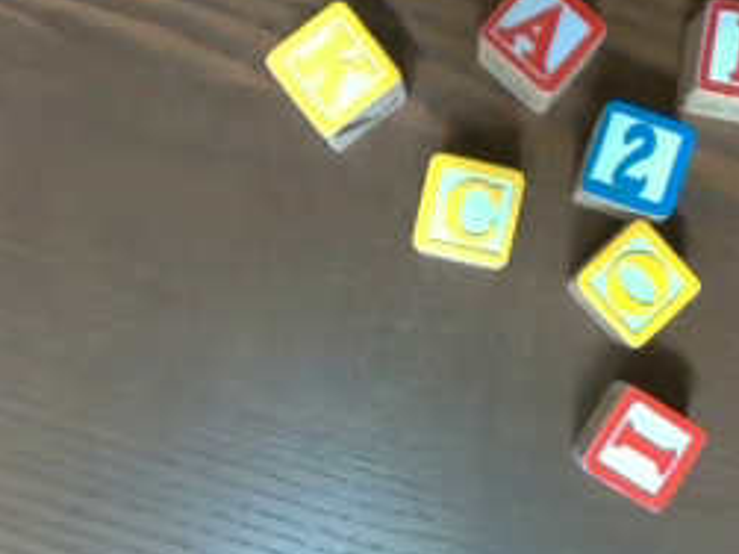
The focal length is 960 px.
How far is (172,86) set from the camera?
13.18 inches

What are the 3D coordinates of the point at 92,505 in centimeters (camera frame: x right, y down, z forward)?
(-9.0, 7.7, 33.3)

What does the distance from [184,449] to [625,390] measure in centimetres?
14.8

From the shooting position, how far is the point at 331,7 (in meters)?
0.33

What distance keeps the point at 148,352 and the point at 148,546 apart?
0.07 metres

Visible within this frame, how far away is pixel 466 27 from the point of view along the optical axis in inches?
12.86

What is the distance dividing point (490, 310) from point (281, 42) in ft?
0.36

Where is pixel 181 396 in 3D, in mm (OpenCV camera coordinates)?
(-61, 40, 331)

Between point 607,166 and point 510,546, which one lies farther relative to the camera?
point 510,546

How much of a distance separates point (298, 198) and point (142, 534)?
0.12 m

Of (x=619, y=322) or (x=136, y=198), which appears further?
(x=136, y=198)

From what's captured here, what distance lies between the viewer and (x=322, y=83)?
299mm

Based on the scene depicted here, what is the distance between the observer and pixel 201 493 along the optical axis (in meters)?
0.33

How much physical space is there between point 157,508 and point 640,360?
0.557 feet

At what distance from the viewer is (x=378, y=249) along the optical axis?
0.33 metres

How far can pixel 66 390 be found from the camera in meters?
0.34

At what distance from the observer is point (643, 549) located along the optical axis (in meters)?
0.31

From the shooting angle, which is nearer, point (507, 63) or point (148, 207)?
point (507, 63)

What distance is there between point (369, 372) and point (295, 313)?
0.03 metres

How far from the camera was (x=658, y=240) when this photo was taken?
0.946 ft

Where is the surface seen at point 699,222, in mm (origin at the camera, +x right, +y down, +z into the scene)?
(113, -19, 317)
